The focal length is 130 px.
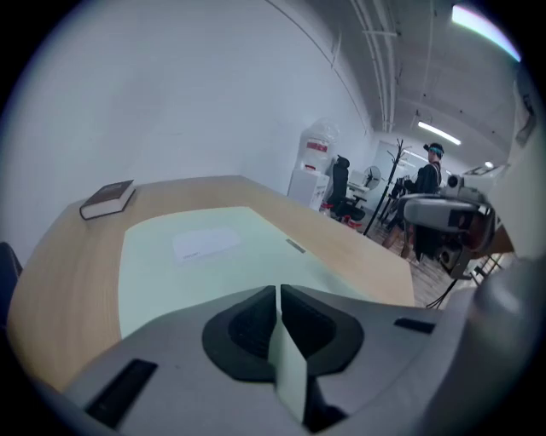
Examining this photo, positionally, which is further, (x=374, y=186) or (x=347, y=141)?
(x=374, y=186)

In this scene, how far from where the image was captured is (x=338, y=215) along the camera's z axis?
74.81 inches

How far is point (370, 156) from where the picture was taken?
3.38m

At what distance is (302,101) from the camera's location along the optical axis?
2.866 ft

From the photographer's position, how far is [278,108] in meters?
0.78

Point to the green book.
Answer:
(206,256)

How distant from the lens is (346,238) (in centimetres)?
37.5

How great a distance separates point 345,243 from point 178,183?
2.426 feet

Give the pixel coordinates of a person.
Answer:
[426,183]

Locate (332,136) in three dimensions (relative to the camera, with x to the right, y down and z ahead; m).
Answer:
(0.507, -0.748, 0.973)

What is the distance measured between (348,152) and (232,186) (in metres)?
2.44

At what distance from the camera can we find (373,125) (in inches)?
104.41

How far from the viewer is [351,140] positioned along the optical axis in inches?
77.47

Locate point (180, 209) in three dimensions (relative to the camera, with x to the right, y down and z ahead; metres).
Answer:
(-0.290, -0.032, 0.342)

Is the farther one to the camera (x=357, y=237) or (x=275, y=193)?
(x=275, y=193)

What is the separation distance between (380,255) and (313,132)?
1.14 meters

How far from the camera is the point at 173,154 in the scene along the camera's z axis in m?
0.50

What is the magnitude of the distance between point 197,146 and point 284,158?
72.8cm

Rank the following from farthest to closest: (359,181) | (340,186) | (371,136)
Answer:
(371,136) > (359,181) > (340,186)
